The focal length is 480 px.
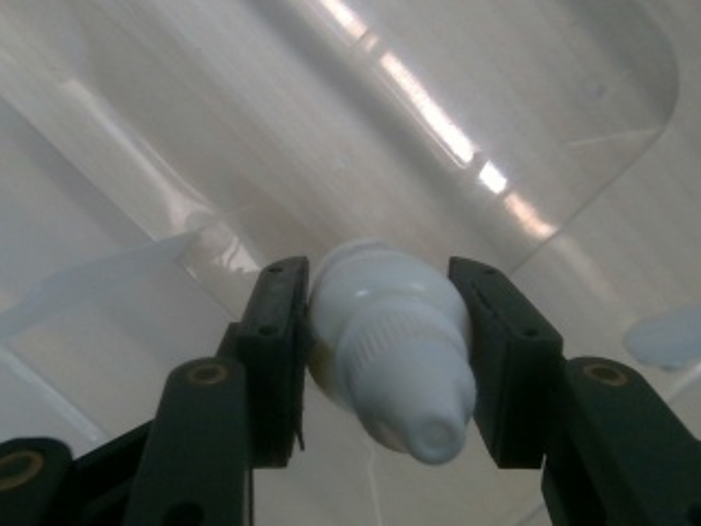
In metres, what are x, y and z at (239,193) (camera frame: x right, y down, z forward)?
(-0.040, -0.025, 0.170)

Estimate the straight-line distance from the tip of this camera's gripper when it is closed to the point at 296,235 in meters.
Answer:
0.07

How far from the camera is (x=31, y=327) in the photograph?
0.18 m

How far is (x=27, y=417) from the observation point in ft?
0.61

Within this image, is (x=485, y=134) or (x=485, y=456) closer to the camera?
(x=485, y=134)

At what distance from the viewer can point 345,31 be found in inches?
6.31

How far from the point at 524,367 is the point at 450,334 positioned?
0.041ft

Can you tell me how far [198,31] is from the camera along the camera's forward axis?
0.520 ft

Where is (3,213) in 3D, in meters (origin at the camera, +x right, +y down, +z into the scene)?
(-0.127, -0.018, 0.168)

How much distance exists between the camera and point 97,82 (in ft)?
0.53

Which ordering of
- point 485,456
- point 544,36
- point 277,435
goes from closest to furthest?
point 277,435 < point 544,36 < point 485,456

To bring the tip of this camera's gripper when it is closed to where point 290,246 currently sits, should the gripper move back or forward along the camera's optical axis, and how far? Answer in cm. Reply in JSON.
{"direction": "forward", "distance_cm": 6.2}

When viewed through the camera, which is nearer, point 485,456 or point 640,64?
point 640,64

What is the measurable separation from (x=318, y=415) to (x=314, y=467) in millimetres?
24

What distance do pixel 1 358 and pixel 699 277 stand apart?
269 millimetres

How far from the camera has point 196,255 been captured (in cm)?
17.4

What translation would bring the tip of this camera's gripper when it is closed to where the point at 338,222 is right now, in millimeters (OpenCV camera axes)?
(-9, -21, 61)

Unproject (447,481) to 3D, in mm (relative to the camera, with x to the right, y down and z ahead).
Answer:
(40, 90, 197)

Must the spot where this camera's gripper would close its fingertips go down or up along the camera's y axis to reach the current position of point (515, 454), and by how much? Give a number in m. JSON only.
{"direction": "down", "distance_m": 0.025}

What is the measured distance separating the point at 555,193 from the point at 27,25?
0.631 ft

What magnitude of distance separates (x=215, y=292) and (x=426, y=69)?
0.359 feet

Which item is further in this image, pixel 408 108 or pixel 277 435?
pixel 408 108

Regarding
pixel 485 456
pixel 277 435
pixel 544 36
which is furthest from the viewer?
pixel 485 456

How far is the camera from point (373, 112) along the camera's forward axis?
6.54 inches

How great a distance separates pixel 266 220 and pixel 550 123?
0.348 feet

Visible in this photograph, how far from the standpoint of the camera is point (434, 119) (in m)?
0.17

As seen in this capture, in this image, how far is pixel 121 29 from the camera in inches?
6.20
